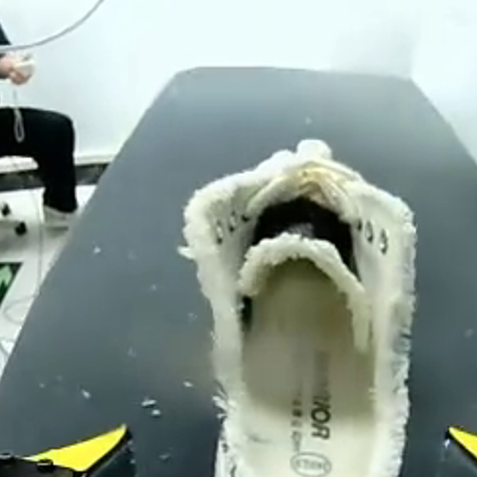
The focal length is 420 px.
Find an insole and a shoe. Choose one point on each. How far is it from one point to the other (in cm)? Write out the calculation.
Insole: at (300, 405), depth ≈ 18.5 cm
Shoe: at (300, 300), depth ≈ 21.8 cm
Gap across the image ≈ 4.7 cm
Depth gap = 21.8 − 18.5 = 3.3 cm
Total distance = √(gap across the image² + depth gap²) = √(4.7² + 3.3²) = 5.7 cm
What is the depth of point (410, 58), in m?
1.331
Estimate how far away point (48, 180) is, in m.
1.287
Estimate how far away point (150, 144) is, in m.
0.412
